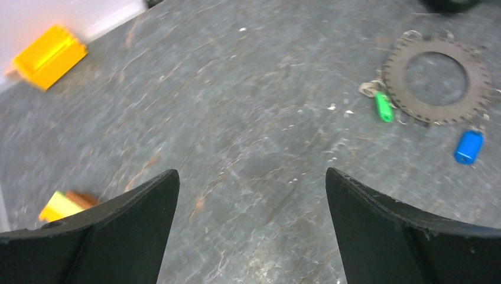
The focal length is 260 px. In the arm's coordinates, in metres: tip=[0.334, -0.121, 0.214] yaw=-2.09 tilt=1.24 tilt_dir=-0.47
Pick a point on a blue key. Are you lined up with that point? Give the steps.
Blue key: at (472, 139)
Spot straight below the gripper: (274, 209)
Offset right in the image ~ 0.256 m
Offset up in the image ~ 0.081 m
Image right, in the arm's axes = (cos(yaw), sin(yaw)) = (cos(-2.09), sin(-2.09)) = (-0.496, -0.868)
Image up, in the arm's axes = (-sin(yaw), cos(yaw)) = (0.868, -0.496)
Move = offset right * image right + offset up * image up = 0.256 * (-0.496, -0.868) + 0.081 * (0.868, -0.496) = (-0.057, -0.262) m
New position = tip + move = (0.334, -0.121) + (-0.057, -0.262) = (0.277, -0.383) m
Length of the move = sqrt((-0.057)**2 + (-0.262)**2) = 0.268 m
Lined up (within 0.02 m)? 0.268 >= 0.02, so no
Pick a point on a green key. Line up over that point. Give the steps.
Green key: at (383, 105)
Spot straight below the gripper: (274, 209)
Offset right in the image ~ 0.156 m
Offset up in the image ~ 0.135 m
Image right, in the arm's axes = (cos(yaw), sin(yaw)) = (cos(-2.09), sin(-2.09)) = (-0.496, -0.868)
Image up, in the arm's axes = (-sin(yaw), cos(yaw)) = (0.868, -0.496)
Move = offset right * image right + offset up * image up = 0.156 * (-0.496, -0.868) + 0.135 * (0.868, -0.496) = (0.040, -0.202) m
New position = tip + move = (0.334, -0.121) + (0.040, -0.202) = (0.374, -0.323) m
Length of the move = sqrt(0.040**2 + (-0.202)**2) = 0.206 m
Already lined up (within 0.02 m)? 0.206 >= 0.02, so no
